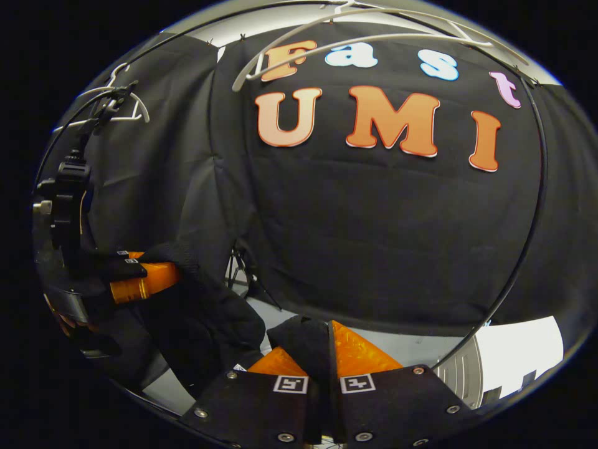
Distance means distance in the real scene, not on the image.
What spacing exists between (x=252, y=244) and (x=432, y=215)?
88.6cm

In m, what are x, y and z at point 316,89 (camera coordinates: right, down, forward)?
(0.059, -0.702, 0.711)

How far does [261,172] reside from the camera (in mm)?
932

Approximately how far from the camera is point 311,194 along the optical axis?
2.838ft

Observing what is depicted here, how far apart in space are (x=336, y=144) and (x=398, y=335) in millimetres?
1166

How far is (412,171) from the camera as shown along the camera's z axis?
2.239 feet

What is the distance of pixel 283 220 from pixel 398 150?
0.63 metres

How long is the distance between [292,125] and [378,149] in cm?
40.7

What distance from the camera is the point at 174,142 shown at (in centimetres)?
74.0

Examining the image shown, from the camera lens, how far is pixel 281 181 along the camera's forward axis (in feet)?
2.96

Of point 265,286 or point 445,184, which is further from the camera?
point 265,286

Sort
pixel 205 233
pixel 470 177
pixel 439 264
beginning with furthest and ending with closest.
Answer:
pixel 205 233 > pixel 439 264 > pixel 470 177

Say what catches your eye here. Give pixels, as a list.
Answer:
- black rail (537, 206)
- black garment (306, 340)

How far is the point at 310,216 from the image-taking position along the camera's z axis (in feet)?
2.93

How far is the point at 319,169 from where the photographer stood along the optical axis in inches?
32.46

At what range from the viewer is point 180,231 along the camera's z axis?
854 millimetres

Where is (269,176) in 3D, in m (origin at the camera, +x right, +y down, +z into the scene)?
(-0.145, -0.258, 0.921)

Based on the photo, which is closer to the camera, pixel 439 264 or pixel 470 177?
pixel 470 177
